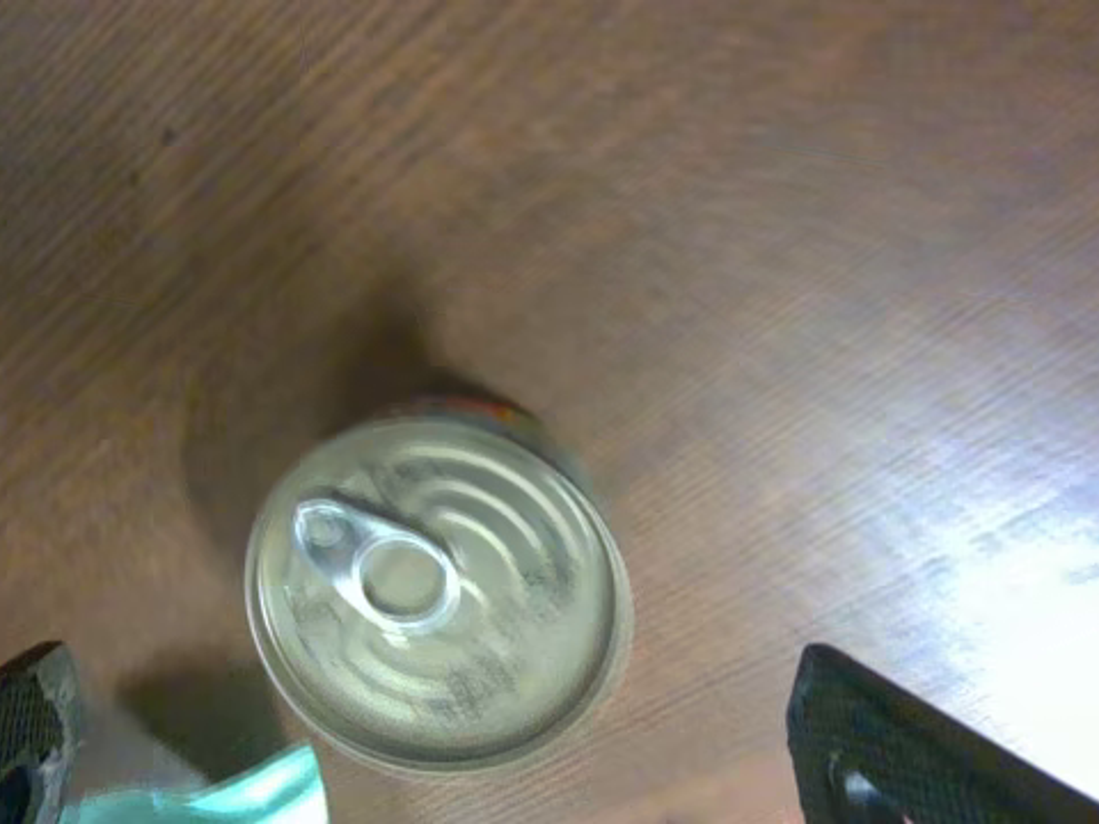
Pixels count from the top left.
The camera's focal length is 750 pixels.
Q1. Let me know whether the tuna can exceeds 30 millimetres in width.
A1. Yep

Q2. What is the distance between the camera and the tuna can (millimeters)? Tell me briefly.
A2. Looks like 148 millimetres.

